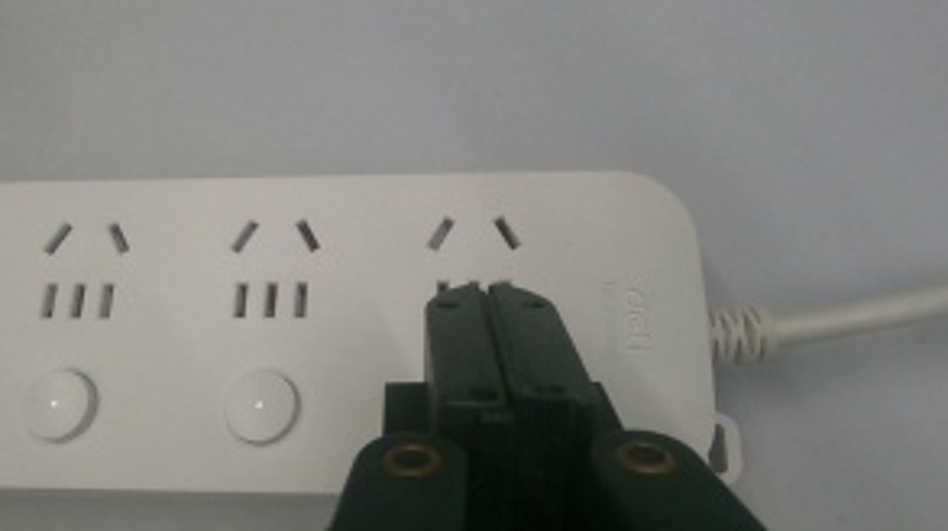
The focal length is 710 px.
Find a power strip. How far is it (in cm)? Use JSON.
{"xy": [72, 335], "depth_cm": 14.8}
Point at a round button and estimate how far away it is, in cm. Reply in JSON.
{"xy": [263, 396], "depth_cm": 14.0}
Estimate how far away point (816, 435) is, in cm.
16.1
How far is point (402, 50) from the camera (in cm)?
20.0
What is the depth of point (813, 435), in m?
0.161
